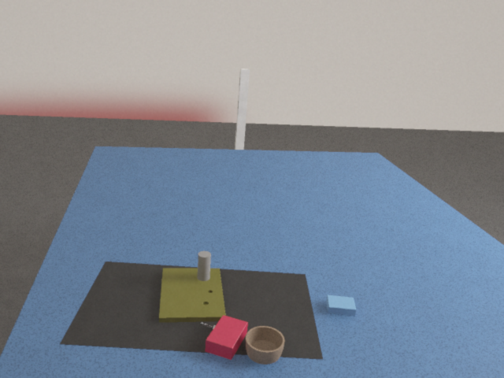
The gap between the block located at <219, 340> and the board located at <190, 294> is 1.4 cm.
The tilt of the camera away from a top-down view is 68°.
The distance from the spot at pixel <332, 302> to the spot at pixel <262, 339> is 18.0 cm.
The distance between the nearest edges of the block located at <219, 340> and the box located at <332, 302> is 17.7 cm.
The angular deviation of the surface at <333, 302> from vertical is 90°.
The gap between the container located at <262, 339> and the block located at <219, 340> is 1.0 cm.
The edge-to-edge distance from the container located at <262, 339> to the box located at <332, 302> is 14.6 cm.
